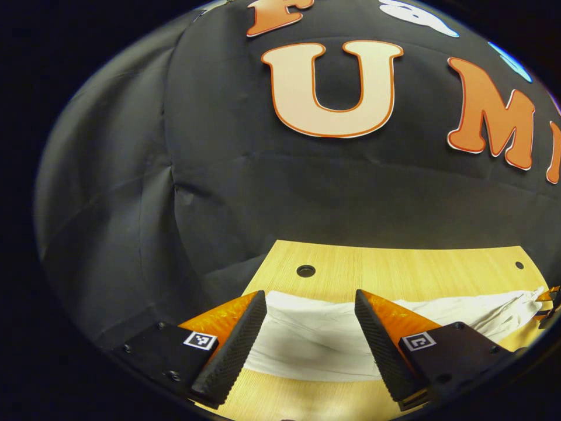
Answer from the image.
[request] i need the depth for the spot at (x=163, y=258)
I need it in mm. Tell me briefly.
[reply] Close to 487 mm.
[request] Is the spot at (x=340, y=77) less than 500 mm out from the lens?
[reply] yes
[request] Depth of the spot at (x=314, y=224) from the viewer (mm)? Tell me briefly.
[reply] Approximately 493 mm.
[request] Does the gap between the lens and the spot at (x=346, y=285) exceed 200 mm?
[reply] yes
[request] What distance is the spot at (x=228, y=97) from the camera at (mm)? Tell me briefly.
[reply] That's 362 mm.
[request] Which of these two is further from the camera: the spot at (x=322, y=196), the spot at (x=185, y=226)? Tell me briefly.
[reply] The spot at (x=185, y=226) is farther.
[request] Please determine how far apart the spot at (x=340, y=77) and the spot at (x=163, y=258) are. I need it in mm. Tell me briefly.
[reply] ~702 mm
